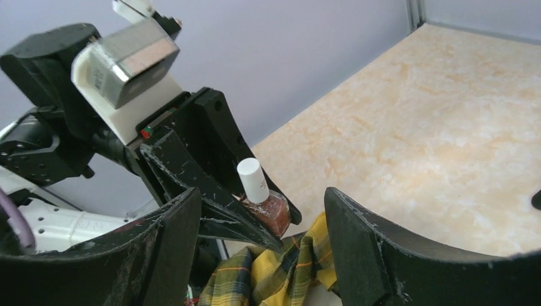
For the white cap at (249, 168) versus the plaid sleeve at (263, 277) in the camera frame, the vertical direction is up.
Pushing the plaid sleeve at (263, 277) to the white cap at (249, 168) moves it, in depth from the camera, closer
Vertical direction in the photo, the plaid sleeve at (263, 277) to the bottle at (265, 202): up.
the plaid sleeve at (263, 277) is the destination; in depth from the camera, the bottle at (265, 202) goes farther
